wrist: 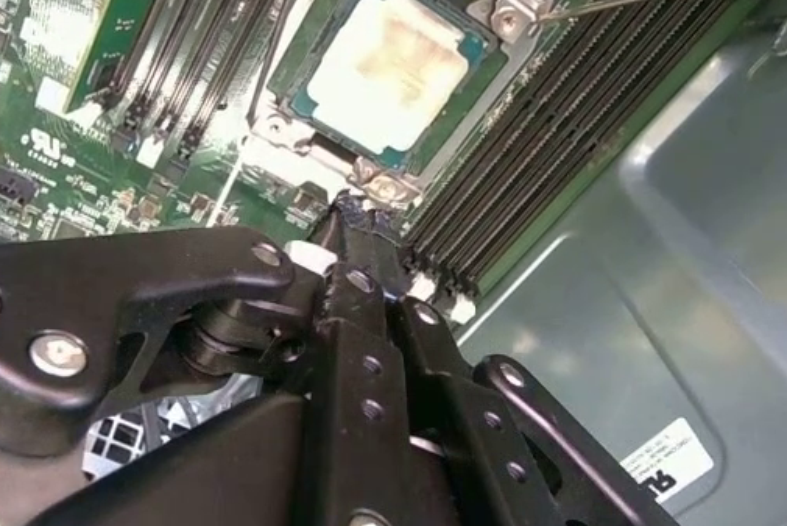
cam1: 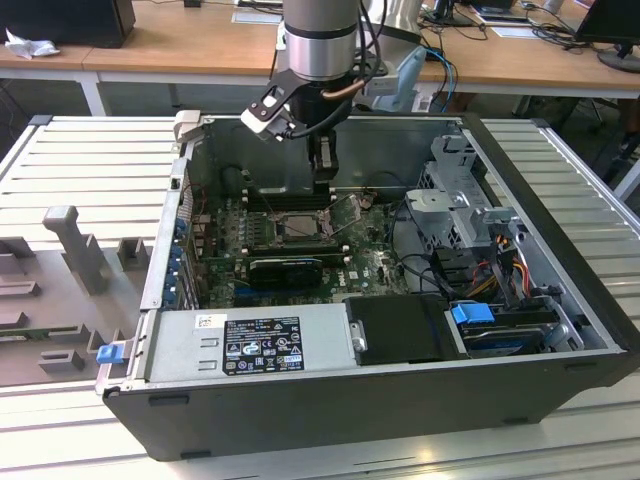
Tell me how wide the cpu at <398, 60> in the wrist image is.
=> 0.043 metres.
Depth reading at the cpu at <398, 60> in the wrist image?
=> 0.202 metres.
